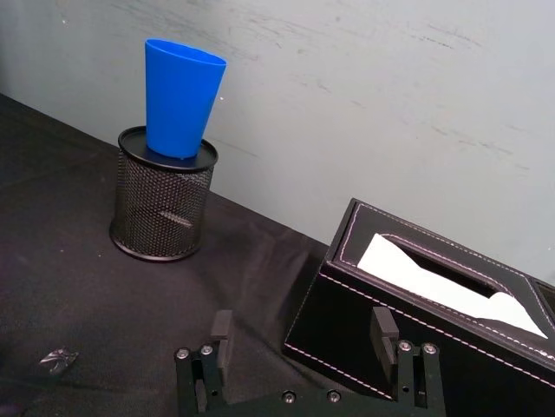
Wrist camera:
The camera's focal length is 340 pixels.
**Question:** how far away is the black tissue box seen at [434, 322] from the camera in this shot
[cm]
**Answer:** 21.2

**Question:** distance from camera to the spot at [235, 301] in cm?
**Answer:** 30.1

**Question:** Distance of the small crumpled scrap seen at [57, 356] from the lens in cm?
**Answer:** 21.4

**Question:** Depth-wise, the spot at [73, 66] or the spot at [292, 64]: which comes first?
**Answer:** spot at [292, 64]

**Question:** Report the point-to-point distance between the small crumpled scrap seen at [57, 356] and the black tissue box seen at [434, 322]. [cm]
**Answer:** 23.8

